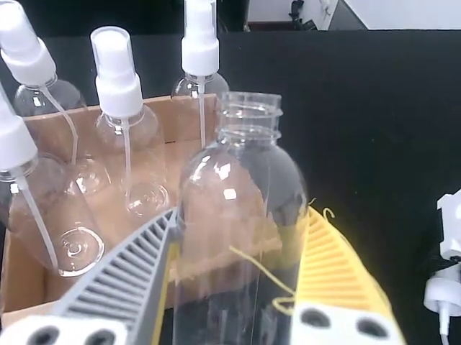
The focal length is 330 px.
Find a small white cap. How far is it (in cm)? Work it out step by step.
Position in the image: (117, 79)
Opposite edges: (109, 26), (123, 118)
Apparent size = √((123 - 109)² + (118 - 26)²) = 93 px
True size ≈ 4.5 cm
Depth = focal length · true size / apparent size = 330 · 4.5 / 93 = 16.0 cm
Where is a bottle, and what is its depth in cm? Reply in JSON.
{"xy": [242, 206], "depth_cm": 9.8}
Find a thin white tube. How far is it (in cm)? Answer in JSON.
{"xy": [44, 89], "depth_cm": 20.1}
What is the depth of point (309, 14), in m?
1.641
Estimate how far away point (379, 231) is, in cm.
28.5
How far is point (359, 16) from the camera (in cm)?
126.3
